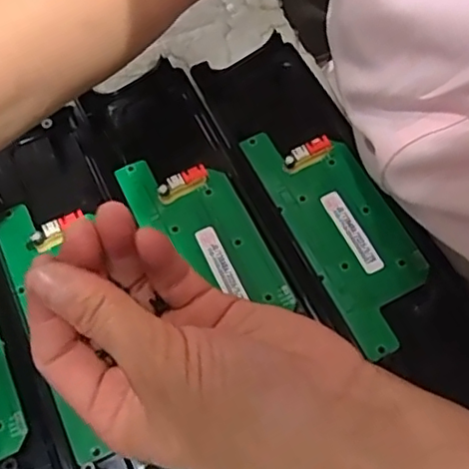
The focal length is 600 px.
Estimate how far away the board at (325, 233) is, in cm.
31.1
